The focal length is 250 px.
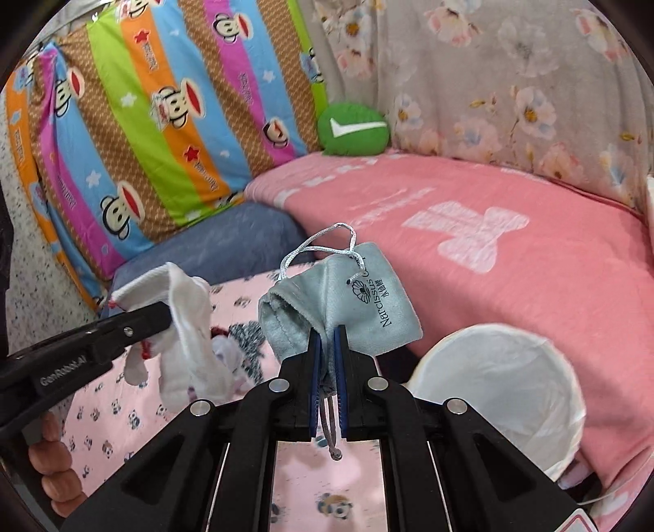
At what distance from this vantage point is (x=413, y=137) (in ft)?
3.141

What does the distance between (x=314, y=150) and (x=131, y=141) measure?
2.767ft

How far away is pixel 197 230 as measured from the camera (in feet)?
2.928

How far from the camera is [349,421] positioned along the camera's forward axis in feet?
0.219

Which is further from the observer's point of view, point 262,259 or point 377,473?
point 262,259

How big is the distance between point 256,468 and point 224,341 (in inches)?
11.19

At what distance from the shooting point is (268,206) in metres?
0.900

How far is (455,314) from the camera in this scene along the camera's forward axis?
0.363 m

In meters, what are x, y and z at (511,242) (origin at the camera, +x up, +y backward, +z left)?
(0.060, -0.376, -0.338)

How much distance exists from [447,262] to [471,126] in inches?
27.79

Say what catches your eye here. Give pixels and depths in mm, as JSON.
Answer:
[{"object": "cartoon-monkey quilt", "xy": [155, 122], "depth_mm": 628}, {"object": "pink blanket", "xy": [510, 262], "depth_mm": 341}]

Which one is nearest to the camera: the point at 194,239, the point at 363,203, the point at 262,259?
the point at 363,203

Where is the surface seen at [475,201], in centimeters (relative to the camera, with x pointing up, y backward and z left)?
(18.0, -52.3, -35.8)

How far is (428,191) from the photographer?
24.14 inches

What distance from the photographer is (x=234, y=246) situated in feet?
2.376

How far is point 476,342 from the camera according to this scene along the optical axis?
298 mm

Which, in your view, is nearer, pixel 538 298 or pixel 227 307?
pixel 538 298

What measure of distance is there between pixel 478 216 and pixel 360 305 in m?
0.484
